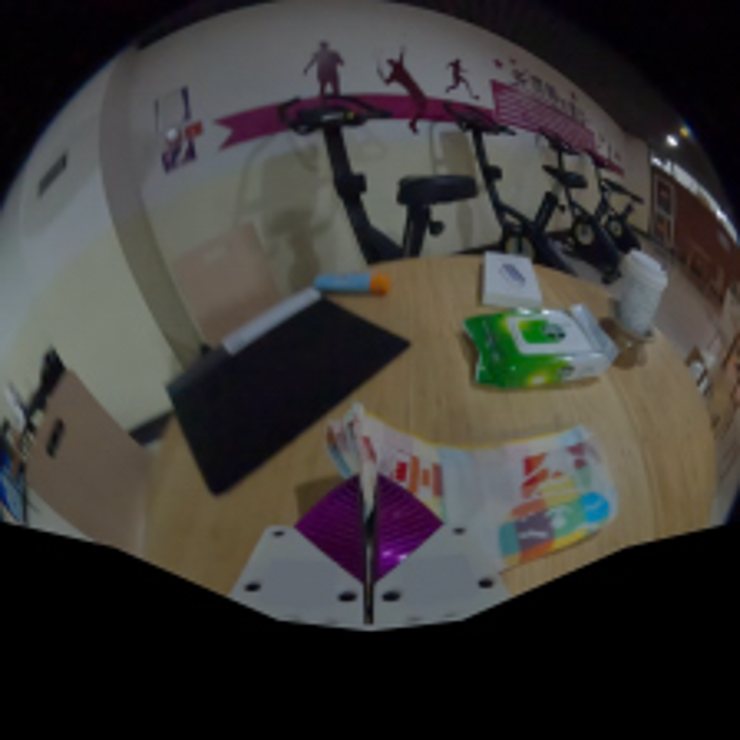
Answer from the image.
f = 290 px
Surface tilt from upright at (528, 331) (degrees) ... 85
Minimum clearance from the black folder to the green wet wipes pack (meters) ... 0.079
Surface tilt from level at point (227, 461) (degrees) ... 2
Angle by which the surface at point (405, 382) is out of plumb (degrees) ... 90
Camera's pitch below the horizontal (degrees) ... 43
